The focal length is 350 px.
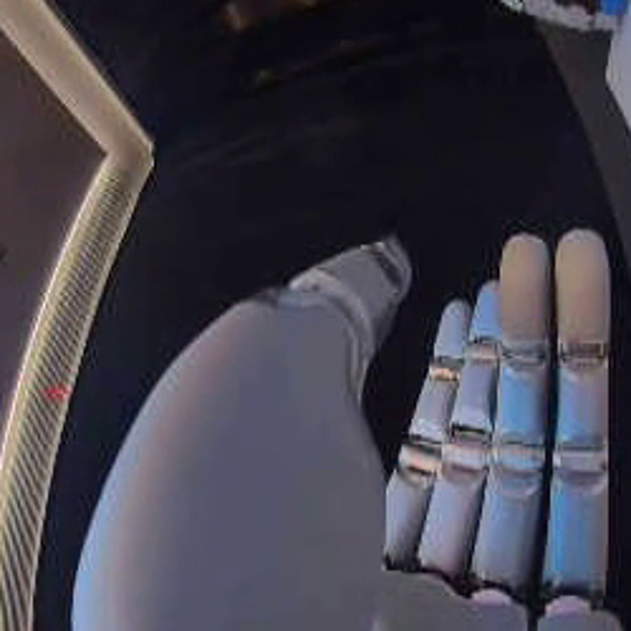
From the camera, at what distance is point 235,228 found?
1.063 m

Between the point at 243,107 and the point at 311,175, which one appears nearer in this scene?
the point at 311,175

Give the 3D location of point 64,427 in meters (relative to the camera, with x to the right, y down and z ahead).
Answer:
(-1.004, 0.322, 1.118)

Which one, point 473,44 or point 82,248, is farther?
point 82,248

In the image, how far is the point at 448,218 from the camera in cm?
74.8

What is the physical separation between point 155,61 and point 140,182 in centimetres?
49.7

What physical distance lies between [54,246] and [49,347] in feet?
1.187

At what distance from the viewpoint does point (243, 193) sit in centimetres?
112.4

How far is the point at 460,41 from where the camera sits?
995 millimetres

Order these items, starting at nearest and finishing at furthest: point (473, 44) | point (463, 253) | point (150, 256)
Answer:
point (463, 253), point (473, 44), point (150, 256)

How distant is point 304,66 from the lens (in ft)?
4.284

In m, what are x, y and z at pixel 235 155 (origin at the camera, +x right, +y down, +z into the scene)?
(-0.304, -0.492, 1.250)

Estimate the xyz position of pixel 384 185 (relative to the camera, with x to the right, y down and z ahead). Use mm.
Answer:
(179, -277, 869)

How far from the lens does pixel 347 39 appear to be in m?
1.205

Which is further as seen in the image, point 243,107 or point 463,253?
point 243,107

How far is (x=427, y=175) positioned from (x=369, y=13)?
75.4 cm

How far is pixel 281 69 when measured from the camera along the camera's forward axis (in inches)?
53.27

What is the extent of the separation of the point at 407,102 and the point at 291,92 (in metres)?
0.515

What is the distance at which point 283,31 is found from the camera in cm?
131.1

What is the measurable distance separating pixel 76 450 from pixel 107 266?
0.667 metres

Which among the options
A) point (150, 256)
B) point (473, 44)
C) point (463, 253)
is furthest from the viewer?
point (150, 256)

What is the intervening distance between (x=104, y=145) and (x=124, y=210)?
30.4 cm

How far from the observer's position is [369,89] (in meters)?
1.071
